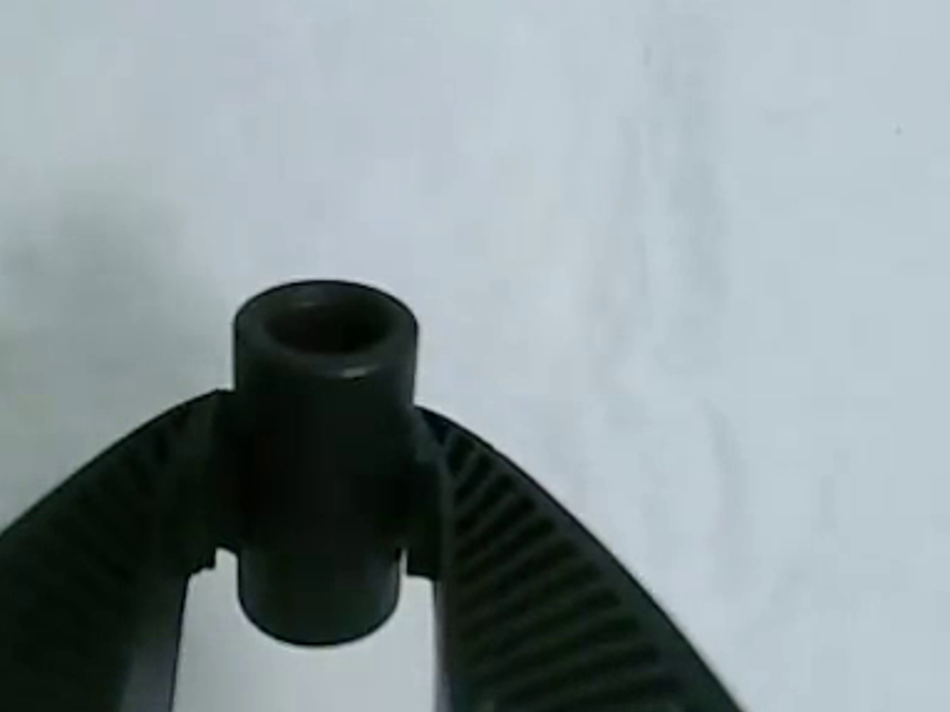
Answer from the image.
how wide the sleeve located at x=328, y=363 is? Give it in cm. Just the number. 2.2
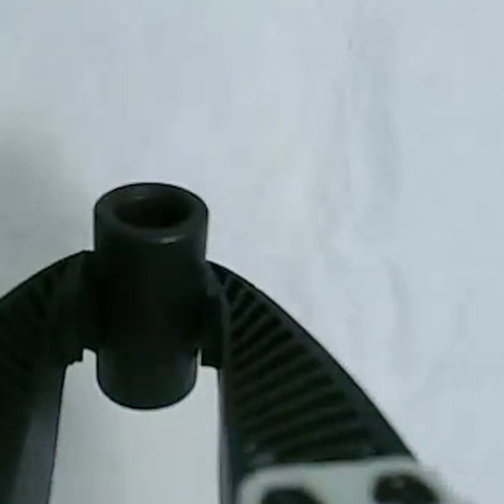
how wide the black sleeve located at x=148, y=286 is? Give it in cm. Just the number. 2.2
